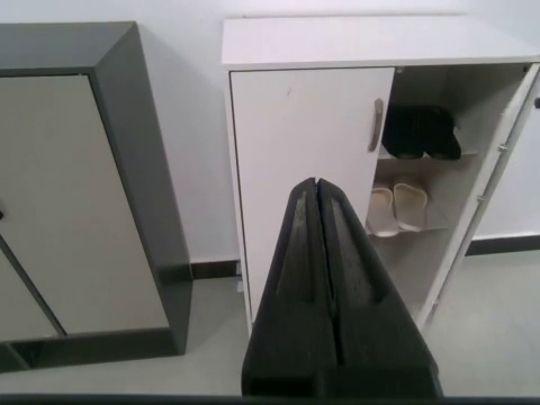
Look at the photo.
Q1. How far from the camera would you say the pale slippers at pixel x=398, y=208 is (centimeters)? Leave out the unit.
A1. 75.1

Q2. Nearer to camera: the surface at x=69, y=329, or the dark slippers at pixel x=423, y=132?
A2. dark slippers at pixel x=423, y=132

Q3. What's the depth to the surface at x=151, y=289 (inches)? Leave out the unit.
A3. 27.3

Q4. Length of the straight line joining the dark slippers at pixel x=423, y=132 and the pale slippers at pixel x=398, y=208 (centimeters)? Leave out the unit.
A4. 17.9

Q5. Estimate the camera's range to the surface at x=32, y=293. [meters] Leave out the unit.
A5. 0.672

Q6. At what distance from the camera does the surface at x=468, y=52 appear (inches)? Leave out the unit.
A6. 19.5

